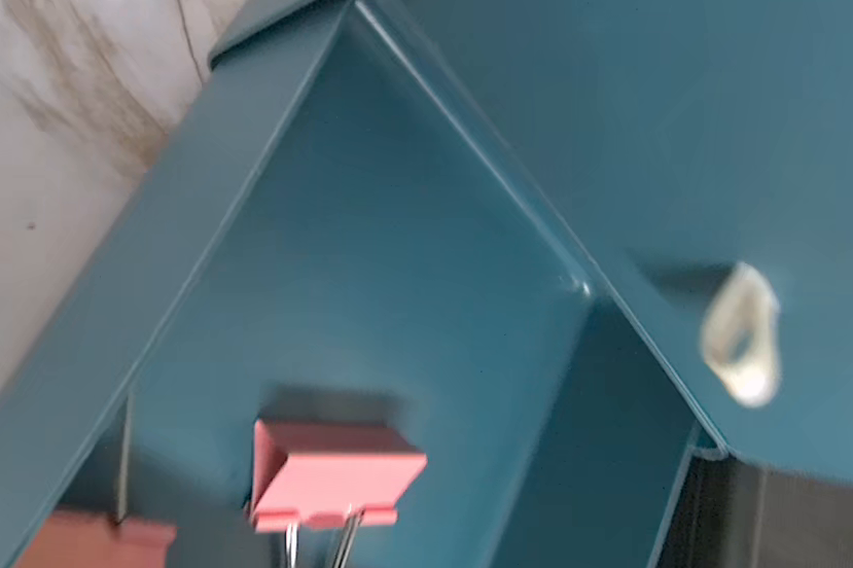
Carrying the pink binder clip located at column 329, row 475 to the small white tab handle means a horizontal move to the right in the frame.
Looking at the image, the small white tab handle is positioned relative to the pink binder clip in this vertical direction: up.
